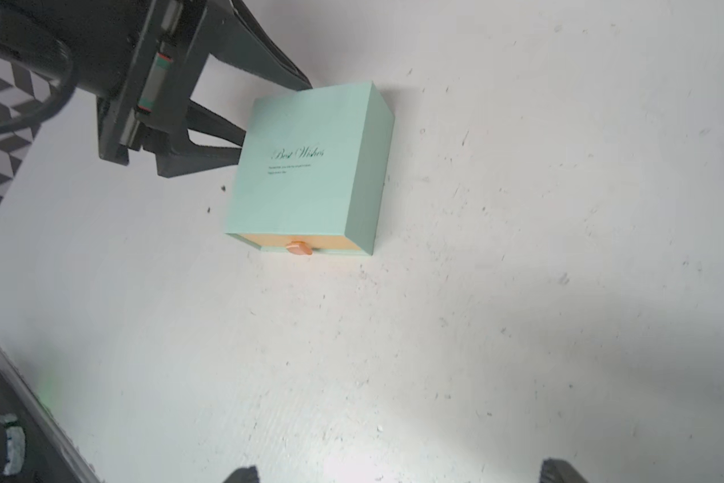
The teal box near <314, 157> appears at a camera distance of 232mm.
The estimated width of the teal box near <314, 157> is 98mm.
